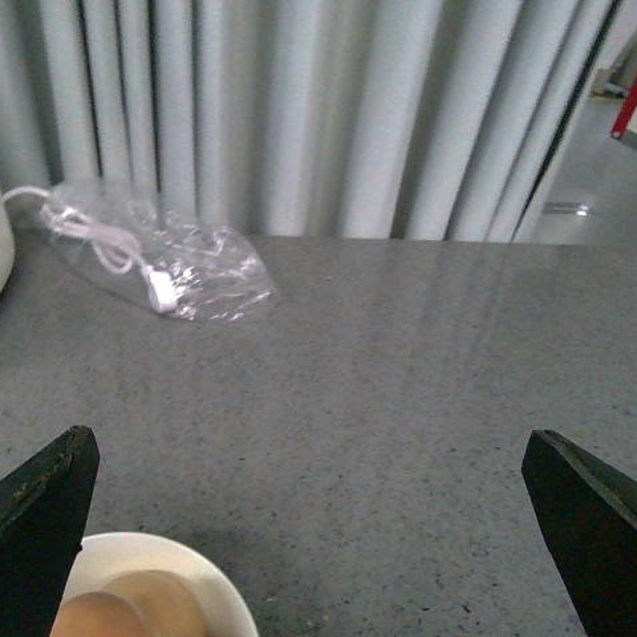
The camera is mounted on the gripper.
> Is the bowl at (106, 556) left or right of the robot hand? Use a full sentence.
To reach the bowl at (106, 556), the hand has to go left.
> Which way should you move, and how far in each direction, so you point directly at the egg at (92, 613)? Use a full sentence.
To center the egg at (92, 613) on the tool axis, the gripper moves 6.5 cm left and 10.9 cm down.
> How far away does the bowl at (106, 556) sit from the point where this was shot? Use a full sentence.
Along the camera's viewing axis, the bowl at (106, 556) is 23.0 cm out.
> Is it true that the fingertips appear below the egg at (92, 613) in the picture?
No.
